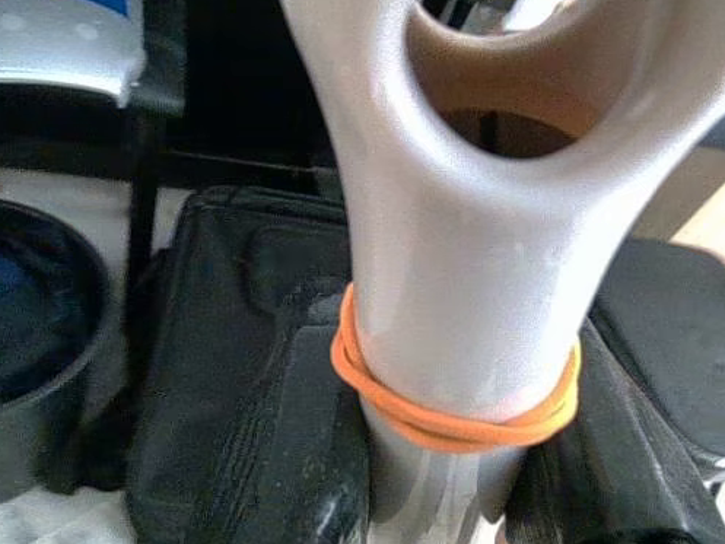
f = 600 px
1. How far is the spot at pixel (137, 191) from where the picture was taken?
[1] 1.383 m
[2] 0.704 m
2
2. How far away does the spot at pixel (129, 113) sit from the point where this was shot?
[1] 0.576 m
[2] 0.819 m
1
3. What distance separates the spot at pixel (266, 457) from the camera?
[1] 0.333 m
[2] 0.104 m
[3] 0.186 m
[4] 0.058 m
4
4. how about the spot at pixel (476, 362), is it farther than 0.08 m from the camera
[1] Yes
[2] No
2
